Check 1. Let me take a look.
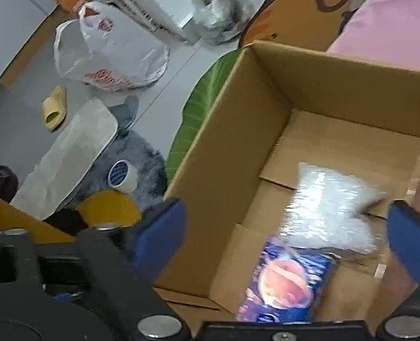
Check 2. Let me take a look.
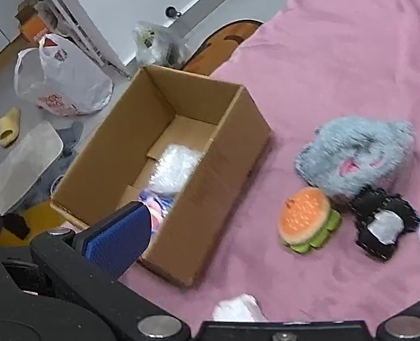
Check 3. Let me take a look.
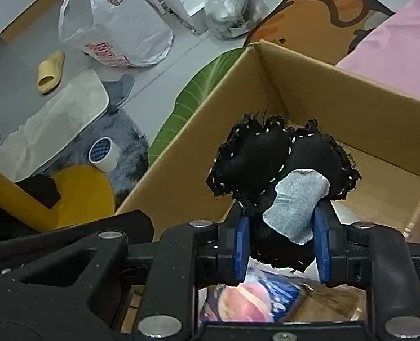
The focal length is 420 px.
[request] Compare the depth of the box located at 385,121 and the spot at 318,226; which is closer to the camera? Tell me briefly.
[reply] Closer: the spot at 318,226
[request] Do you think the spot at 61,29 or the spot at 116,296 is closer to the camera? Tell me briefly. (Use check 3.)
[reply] The spot at 116,296.
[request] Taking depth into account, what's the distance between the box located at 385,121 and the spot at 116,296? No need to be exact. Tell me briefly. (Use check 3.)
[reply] About 21 cm.
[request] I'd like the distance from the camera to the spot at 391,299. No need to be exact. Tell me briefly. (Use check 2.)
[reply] 31 cm, roughly.
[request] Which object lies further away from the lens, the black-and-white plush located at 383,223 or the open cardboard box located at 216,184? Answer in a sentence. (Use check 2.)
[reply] I'd go with the open cardboard box.
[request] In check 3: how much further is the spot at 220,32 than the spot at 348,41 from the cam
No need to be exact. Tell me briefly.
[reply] 19 cm farther.
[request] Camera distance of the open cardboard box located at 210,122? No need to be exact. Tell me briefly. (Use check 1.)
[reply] About 29 cm.
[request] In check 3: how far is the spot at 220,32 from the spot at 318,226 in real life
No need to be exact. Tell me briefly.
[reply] Straight line: 114 cm.
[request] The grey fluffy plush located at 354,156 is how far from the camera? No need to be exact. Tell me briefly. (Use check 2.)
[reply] Around 34 cm.
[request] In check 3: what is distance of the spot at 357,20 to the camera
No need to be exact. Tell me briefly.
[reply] Approximately 100 cm.
